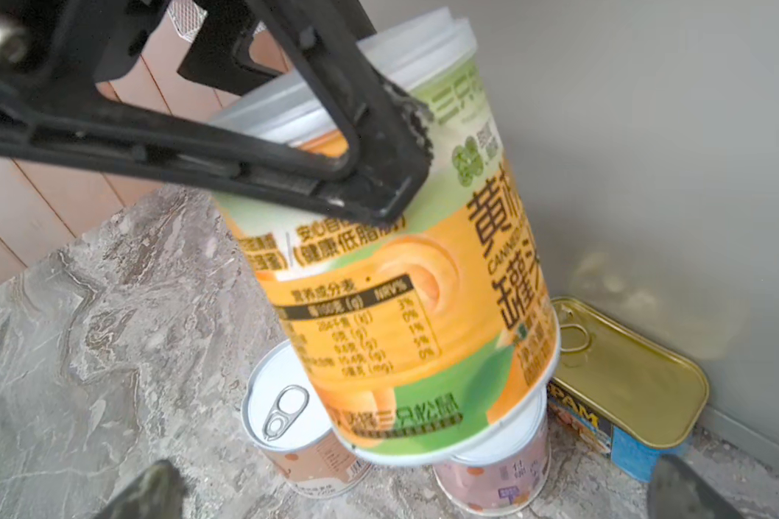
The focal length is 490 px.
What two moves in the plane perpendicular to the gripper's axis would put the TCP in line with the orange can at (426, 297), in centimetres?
Right by 0.5 centimetres; up by 2.6 centimetres
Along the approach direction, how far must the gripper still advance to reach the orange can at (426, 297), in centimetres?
Roughly 2.0 centimetres
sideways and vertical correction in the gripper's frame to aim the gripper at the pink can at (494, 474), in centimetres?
Right by 4.6 centimetres; down by 14.5 centimetres
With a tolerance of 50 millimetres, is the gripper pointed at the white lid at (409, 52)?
No
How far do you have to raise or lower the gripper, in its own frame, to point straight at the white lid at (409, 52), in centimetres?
Up by 6.8 centimetres
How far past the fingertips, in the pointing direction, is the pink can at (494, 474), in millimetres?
Roughly 107 millimetres
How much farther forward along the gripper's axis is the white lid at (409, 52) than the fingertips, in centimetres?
Roughly 4.2 centimetres
